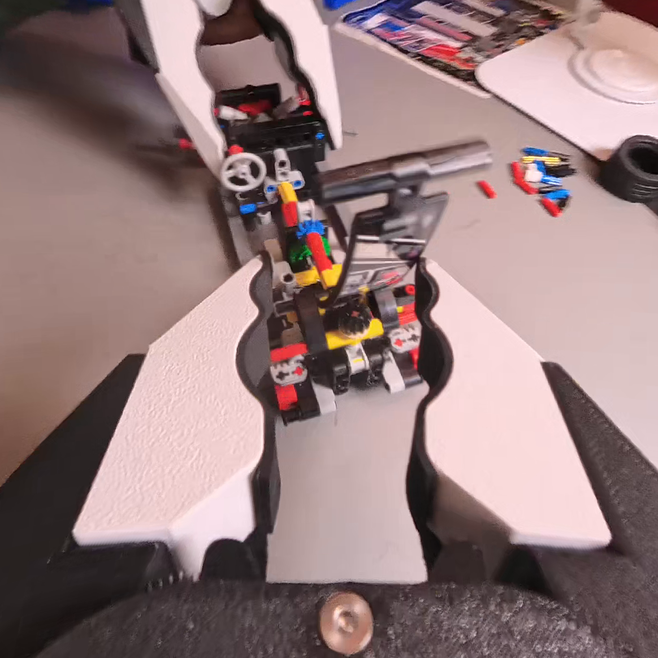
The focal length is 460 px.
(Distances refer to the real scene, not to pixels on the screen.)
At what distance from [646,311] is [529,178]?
115mm

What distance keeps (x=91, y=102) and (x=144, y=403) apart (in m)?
0.342

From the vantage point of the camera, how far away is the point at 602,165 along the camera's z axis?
0.318m

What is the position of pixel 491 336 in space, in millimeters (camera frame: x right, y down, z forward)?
(36, 1, 98)

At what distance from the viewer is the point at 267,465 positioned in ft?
0.243

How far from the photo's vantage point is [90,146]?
311 mm

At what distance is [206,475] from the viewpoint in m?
0.072

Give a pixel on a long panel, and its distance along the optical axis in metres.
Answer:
(388, 225), 0.121 metres

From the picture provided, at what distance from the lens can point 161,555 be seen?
6.3 cm

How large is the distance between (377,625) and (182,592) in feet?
0.073

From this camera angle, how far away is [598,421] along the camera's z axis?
0.078 m

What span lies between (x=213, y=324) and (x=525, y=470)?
69 millimetres

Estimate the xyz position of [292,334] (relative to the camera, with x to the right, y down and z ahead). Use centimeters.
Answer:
(-1.5, 0.2, 20.4)

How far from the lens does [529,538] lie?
6.2 centimetres

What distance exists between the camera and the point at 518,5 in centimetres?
44.4
